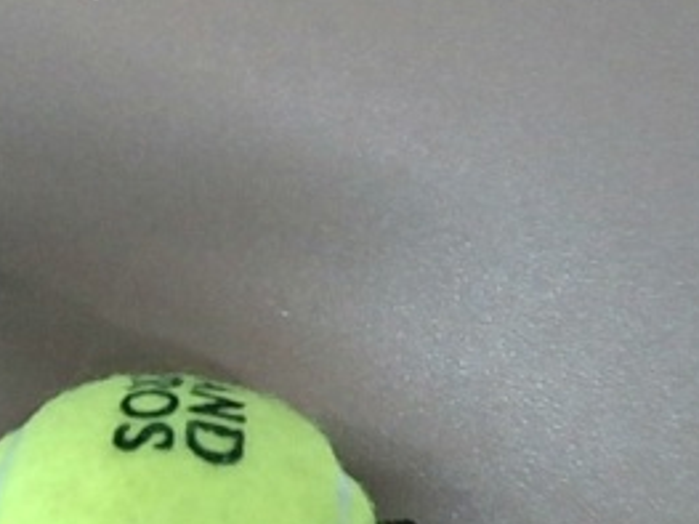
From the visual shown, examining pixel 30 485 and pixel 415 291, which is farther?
pixel 415 291

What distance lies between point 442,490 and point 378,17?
0.084 metres

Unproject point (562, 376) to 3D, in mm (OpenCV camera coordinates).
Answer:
(37, 20, 187)

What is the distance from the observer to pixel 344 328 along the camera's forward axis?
18.3 centimetres

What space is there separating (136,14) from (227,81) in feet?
0.066

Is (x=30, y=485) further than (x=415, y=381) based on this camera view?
No

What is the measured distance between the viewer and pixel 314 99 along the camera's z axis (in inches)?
7.20

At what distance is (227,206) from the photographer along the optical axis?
7.12 inches

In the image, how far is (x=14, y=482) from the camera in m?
0.134

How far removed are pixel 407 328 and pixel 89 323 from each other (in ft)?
0.184

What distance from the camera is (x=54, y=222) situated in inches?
6.99

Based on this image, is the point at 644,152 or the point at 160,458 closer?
the point at 160,458

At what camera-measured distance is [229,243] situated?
0.181m

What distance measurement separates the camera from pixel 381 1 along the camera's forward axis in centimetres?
18.4

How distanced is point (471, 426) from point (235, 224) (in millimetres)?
54

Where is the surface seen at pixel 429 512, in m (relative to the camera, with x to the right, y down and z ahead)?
(0.013, 0.043, 0.184)

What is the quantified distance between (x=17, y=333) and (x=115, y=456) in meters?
0.052

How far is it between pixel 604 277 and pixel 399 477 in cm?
5.0

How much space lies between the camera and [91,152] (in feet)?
0.586

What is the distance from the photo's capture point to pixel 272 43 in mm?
182

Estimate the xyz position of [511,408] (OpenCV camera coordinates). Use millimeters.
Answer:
(28, 25, 186)
